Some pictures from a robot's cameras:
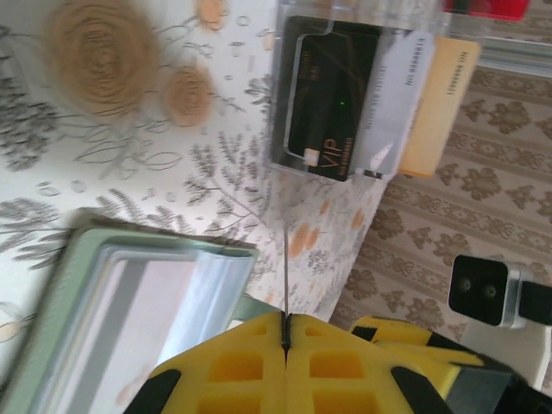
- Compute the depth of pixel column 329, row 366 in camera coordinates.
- 2.8 inches
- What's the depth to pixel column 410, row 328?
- 8.3 inches
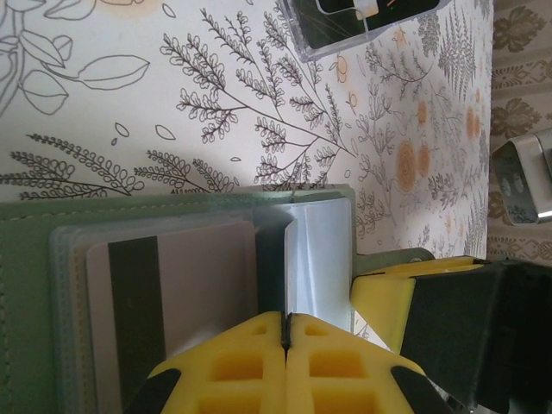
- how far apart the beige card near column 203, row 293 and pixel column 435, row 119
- 11.1 inches
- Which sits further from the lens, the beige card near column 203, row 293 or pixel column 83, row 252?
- the beige card near column 203, row 293
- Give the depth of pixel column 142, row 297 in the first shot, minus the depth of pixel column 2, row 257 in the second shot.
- 3.5 inches
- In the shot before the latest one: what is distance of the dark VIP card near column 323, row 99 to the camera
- 7.8 inches
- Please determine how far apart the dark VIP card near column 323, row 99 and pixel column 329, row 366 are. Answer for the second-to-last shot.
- 6.3 inches
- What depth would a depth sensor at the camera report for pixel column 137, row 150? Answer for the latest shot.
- 3.8 inches
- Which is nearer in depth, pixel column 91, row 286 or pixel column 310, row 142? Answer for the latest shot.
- pixel column 91, row 286
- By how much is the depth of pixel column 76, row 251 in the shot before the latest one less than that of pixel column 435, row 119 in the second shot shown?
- 6.9 inches
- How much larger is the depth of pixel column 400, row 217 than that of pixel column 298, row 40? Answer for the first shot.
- 20.5 inches
